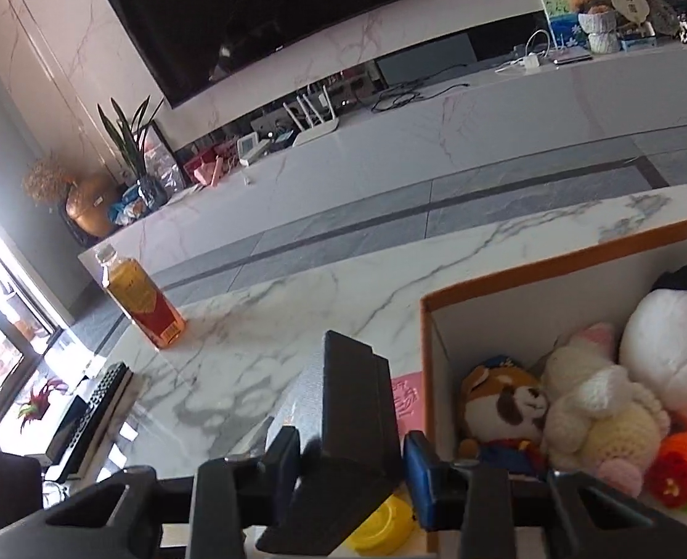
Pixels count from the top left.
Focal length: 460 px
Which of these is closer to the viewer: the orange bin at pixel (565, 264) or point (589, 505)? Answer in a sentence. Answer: The closer one is point (589, 505).
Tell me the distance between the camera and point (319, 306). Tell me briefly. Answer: Depth: 0.58m.
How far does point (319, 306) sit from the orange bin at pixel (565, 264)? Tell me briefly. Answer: Somewhere around 0.35m.
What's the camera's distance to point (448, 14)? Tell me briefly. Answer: 1.55m from the camera.
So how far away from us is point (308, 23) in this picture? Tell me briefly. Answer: About 1.61m.
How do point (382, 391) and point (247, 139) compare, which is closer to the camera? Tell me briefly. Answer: Should be point (382, 391).
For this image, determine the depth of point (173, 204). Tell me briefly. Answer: Around 2.08m.
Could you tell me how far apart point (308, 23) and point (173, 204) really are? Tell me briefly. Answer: Just about 1.04m.
